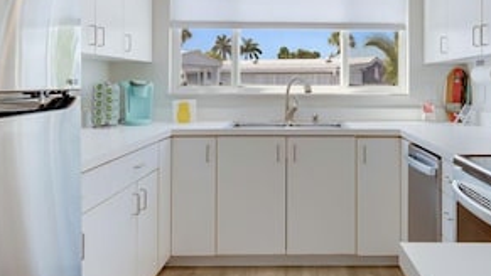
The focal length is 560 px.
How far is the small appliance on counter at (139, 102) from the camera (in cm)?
373.4
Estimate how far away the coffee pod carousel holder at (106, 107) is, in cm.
348.8
